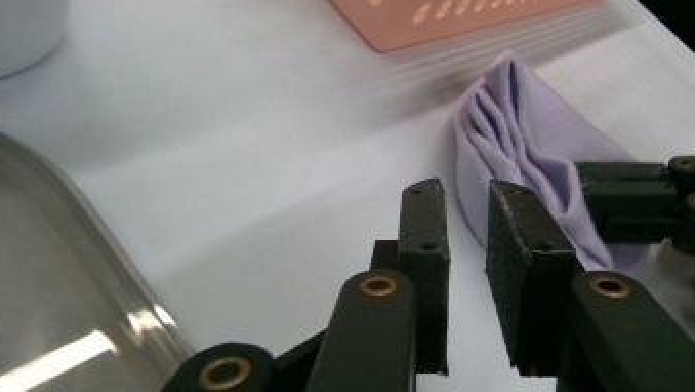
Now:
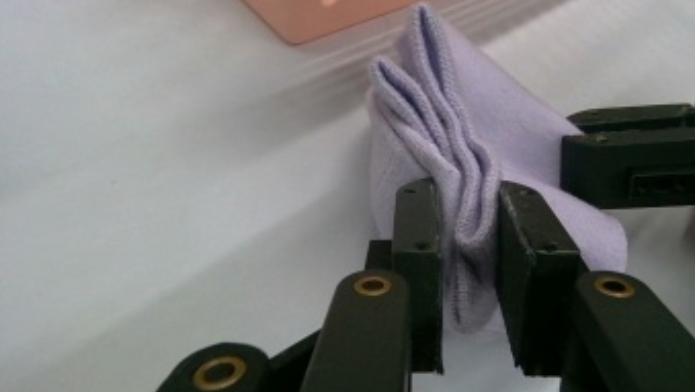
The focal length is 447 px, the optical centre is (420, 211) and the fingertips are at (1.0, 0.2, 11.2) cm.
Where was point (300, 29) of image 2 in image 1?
[388, 40]
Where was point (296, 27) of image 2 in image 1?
[385, 38]
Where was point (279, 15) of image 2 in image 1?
[374, 26]
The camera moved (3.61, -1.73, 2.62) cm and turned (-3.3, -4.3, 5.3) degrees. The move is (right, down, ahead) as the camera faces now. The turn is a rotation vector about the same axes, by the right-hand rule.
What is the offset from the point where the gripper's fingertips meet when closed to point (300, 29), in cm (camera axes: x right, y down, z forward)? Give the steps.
Match in image 1: (388, 40)
Lens distortion: small
Corrected for the turn = (388, 40) rotated by (3.3, 4.3, -5.3) degrees = (404, 13)
Shift in x = 404 - 300 = 104 px
Pixels from centre = 404 - 420 = -16 px
Depth = (focal length · move right - pixels from centre · move ahead) / shift = (447 · 3.61 - (-16) · 2.62) / 104 = (1613.67 - (-41.92)) / 104 = 1655.59 / 104 = 15.9 cm
Right of the camera = (x - centre x) · depth / focal length = (300 - 420) · 15.9 / 447 = -4.3 cm
Down from the camera = (y - centre y) · depth / focal length = (29 - 211) · 15.9 / 447 = -6.5 cm
From the fingertips = (right, down, depth) - fingertips = (-4.3, -6.5, 15.9) - (1.0, 0.2, 11.2) = (-5.3, -6.7, 4.7) cm
Would closing now pinch that exact spot? no
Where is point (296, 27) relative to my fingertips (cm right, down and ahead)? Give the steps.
Match in image 1: (385, 38)
Lens distortion: small
Corrected for the turn = (385, 38) rotated by (3.3, 4.3, -5.3) degrees = (401, 11)
Shift in x = 401 - 296 = 105 px
Pixels from centre = 401 - 420 = -19 px
Depth = (focal length · move right - pixels from centre · move ahead) / shift = (447 · 3.61 - (-19) · 2.62) / 105 = (1613.67 - (-49.78)) / 105 = 1663.45 / 105 = 15.8 cm
Right of the camera = (x - centre x) · depth / focal length = (296 - 420) · 15.8 / 447 = -4.4 cm
Down from the camera = (y - centre y) · depth / focal length = (27 - 211) · 15.8 / 447 = -6.5 cm
From the fingertips = (right, down, depth) - fingertips = (-4.4, -6.5, 15.8) - (1.0, 0.2, 11.2) = (-5.4, -6.7, 4.6) cm
Would closing now pinch that exact spot? no
